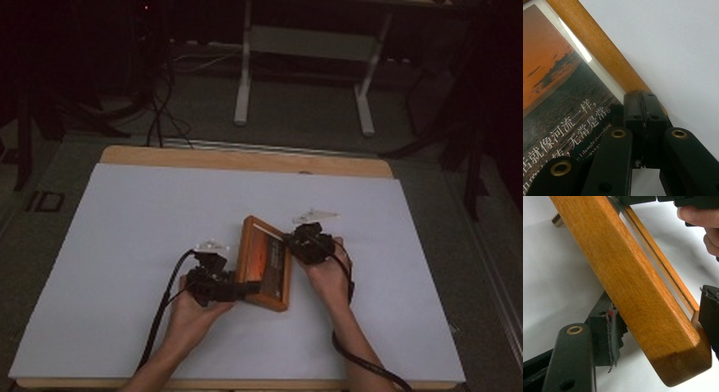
Tell me if the spot at pixel 562,248 is farther away than the thick wooden rail located at 636,285. True or false? -> True.
What is the depth value of the spot at pixel 605,374? A rough figure will do. -> Roughly 5 in.
Camera-wise, the spot at pixel 575,248 or the spot at pixel 670,332, which is closer? -> Going with the spot at pixel 670,332.
Estimate how far the spot at pixel 575,248 lies from the thick wooden rail located at 636,285 in the physical scene. A rough figure will do. -> Just about 4 in.
Give the depth of the spot at pixel 584,226 relative to the camera. A rough figure will do. -> The depth is 4 in.
Depth of the spot at pixel 680,377 from the viewer? A rough figure will do. -> That's 3 in.
Measure the straight-line distance from the spot at pixel 573,226 to the spot at pixel 680,377. A rough figure will do. -> ~4 in
From the spot at pixel 605,374, how far is the spot at pixel 584,226? A rough figure will do. -> approx 4 in
